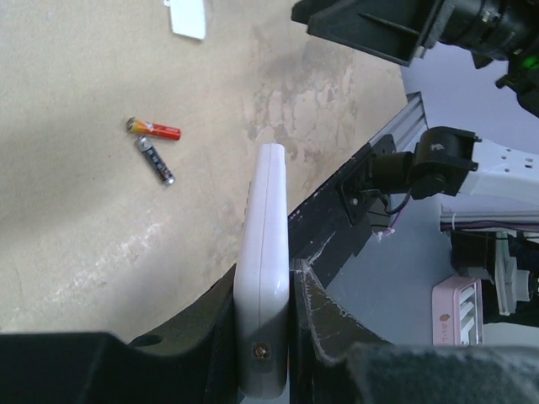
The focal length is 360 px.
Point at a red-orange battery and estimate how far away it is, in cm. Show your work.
Pixel: (138, 126)
Edge pixels: (126, 123), (180, 133)
Size in the image = √((180 - 126)² + (133 - 123)²) = 55 px
Actual size ≈ 4.2 cm
Depth = focal length · actual size / size in the image = 360 · 4.2 / 55 = 27.5 cm
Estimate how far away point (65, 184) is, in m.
0.240
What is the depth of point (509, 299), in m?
1.366
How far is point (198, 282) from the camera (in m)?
0.323
